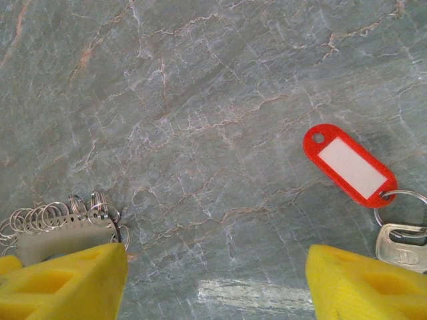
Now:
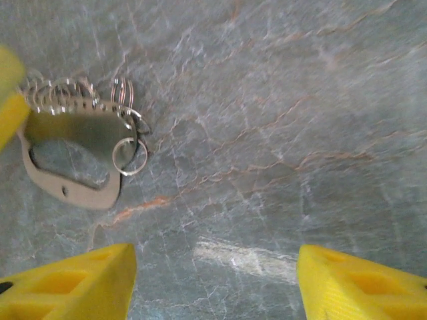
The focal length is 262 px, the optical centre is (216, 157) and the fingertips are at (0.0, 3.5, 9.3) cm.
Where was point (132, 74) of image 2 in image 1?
[100, 157]
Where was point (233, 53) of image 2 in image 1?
[169, 140]
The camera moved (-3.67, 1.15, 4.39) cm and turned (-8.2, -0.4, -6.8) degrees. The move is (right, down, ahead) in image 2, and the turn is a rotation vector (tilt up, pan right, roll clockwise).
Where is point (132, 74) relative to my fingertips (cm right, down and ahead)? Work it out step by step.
In image 1: (100, 157)
Lens distortion: small
With the camera's turn undone = (100, 157) rotated by (8.2, 0.4, 6.8) degrees = (104, 106)
Parallax in y = 106 - 74 = 32 px
Pixels from centre = 106 - 157 = -51 px
Depth = (focal length * move down - pixels from centre * move ahead) / parallax = (262 * 1.15 - (-51) * 4.39) / 32 = (301.3 - (-223.89)) / 32 = 525.19 / 32 = 16.4 cm
Right of the camera = (x - centre x) * depth / focal length = (132 - 216) * 16.4 / 262 = -5.3 cm
Down from the camera = (y - centre y) * depth / focal length = (74 - 157) * 16.4 / 262 = -5.2 cm
Offset = (right, down, depth) - fingertips = (-5.3, -5.2, 16.4) - (0.0, 3.5, 9.3) = (-5.3, -8.7, 7.1) cm
Is that point where the fingertips would close? no
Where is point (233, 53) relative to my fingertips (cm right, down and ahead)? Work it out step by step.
In image 1: (169, 140)
Lens distortion: small
With the camera's turn undone = (169, 140) rotated by (8.2, 0.4, 6.8) degrees = (175, 96)
Parallax in x = 175 - 233 = -58 px
Pixels from centre = 175 - 216 = -41 px
Depth = (focal length * move right - pixels from centre * move ahead) / parallax = (262 * (-3.67) - (-41) * 4.39) / (-58) = (-961.54 - (-179.99)) / (-58) = -781.55 / (-58) = 13.5 cm
Right of the camera = (x - centre x) * depth / focal length = (233 - 216) * 13.5 / 262 = 0.9 cm
Down from the camera = (y - centre y) * depth / focal length = (53 - 157) * 13.5 / 262 = -5.4 cm
Offset = (right, down, depth) - fingertips = (0.9, -5.4, 13.5) - (0.0, 3.5, 9.3) = (0.9, -8.9, 4.2) cm
Is that point where the fingertips would close? no
